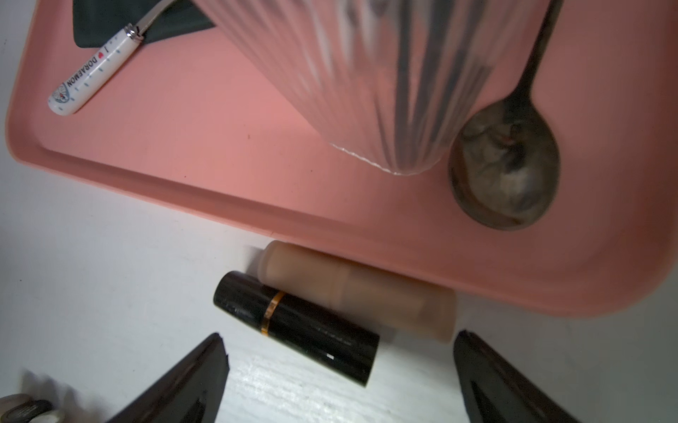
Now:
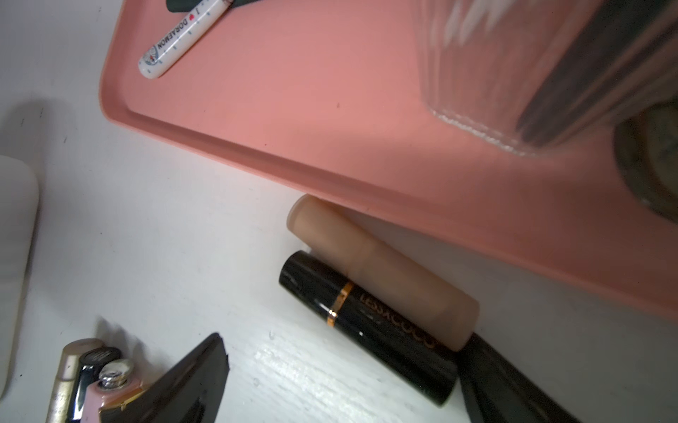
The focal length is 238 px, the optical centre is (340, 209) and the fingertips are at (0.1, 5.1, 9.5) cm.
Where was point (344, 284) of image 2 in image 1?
[274, 294]
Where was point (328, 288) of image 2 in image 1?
[259, 300]
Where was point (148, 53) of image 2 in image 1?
[58, 90]
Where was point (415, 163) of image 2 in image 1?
[316, 186]
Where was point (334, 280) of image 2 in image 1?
[265, 291]
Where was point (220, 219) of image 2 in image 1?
[147, 253]
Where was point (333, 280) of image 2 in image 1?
[264, 291]
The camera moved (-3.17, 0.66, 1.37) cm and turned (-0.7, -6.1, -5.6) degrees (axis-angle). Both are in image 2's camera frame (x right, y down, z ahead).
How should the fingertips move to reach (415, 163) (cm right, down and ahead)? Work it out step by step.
In image 1: (316, 186)
Lens distortion: small
With the camera's turn undone = (316, 186) rotated by (0.7, 6.1, 5.6) degrees = (344, 182)
Disparity in x = 344 - 415 = -71 px
Pixels from centre = 344 - 340 = 4 px
Depth = (focal length · move right - pixels from centre · move ahead) / disparity = (238 · (-3.17) - 4 · 1.37) / (-71) = (-754.46 - 5.48) / (-71) = -759.94 / (-71) = 10.7 cm
Right of the camera ≈ 3.4 cm
Down from the camera ≈ -1.9 cm
From the fingertips = (right, down, depth) - fingertips = (3.4, -1.9, 10.7) - (0.1, 5.1, 9.5) = (3.3, -7.0, 1.2) cm
Between the fingers? no
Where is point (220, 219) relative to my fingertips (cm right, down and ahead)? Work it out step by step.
In image 1: (147, 253)
Lens distortion: small
With the camera's turn undone = (147, 253) rotated by (0.7, 6.1, 5.6) degrees = (183, 230)
Disparity in x = 183 - 220 = -37 px
Pixels from centre = 183 - 340 = -157 px
Depth = (focal length · move right - pixels from centre · move ahead) / disparity = (238 · (-3.17) - (-157) · 1.37) / (-37) = (-754.46 - (-215.09)) / (-37) = -539.37 / (-37) = 14.6 cm
Right of the camera = (x - centre x) · depth / focal length = (220 - 340) · 14.6 / 238 = -7.4 cm
Down from the camera = (y - centre y) · depth / focal length = (219 - 209) · 14.6 / 238 = 0.6 cm
From the fingertips = (right, down, depth) - fingertips = (-7.4, 0.6, 14.6) - (0.1, 5.1, 9.5) = (-7.5, -4.5, 5.1) cm
Between the fingers? no
